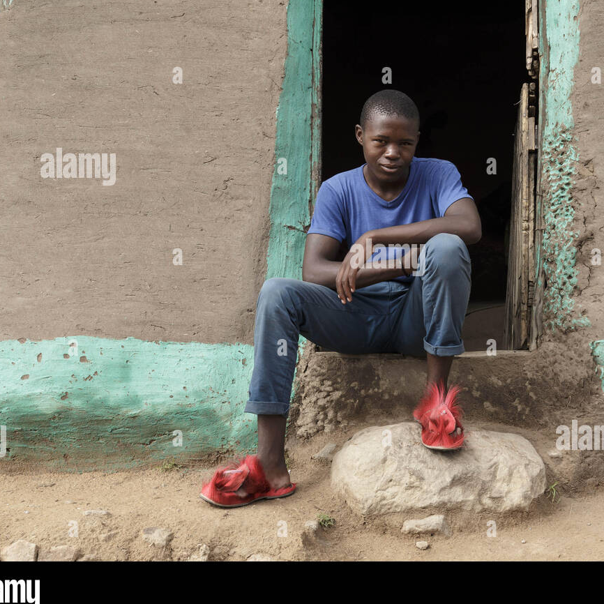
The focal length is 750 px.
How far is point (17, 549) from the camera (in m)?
2.43
